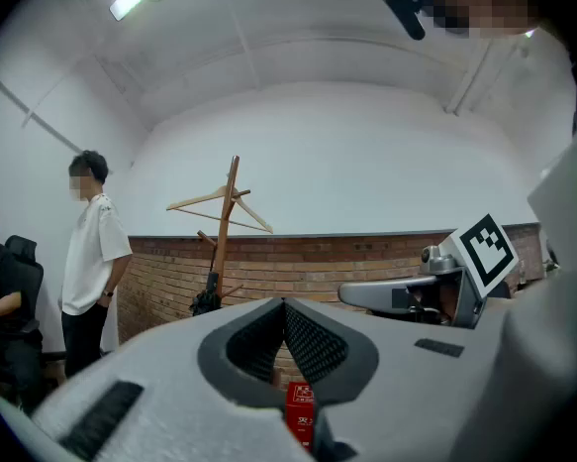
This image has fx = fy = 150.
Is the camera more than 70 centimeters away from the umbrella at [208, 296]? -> nope
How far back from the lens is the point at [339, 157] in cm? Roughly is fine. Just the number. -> 88
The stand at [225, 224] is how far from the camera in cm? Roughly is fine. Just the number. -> 52
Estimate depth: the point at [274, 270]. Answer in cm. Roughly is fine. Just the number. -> 90
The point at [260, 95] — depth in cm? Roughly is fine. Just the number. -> 121
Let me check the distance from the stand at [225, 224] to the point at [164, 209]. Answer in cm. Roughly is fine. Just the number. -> 89
